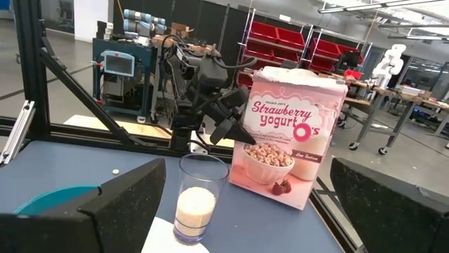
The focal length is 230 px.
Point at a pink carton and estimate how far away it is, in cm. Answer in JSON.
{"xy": [297, 99], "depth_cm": 48.3}
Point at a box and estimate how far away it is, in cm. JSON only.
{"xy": [181, 30], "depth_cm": 287.5}
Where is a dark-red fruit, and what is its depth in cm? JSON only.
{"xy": [278, 189], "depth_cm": 55.8}
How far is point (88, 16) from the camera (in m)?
4.583
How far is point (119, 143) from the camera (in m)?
0.614
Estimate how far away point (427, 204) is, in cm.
6.2
